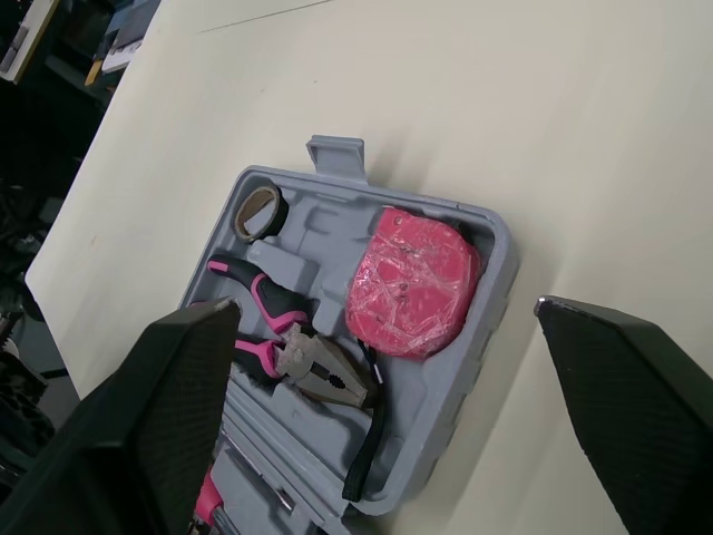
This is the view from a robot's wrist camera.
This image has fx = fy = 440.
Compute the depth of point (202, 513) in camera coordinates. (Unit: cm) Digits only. 21.5
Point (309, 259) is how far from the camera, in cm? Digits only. 23.4
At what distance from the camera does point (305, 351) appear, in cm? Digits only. 20.4
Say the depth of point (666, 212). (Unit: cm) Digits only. 13.9
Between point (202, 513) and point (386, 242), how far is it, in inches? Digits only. 6.4
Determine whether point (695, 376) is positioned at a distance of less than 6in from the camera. yes
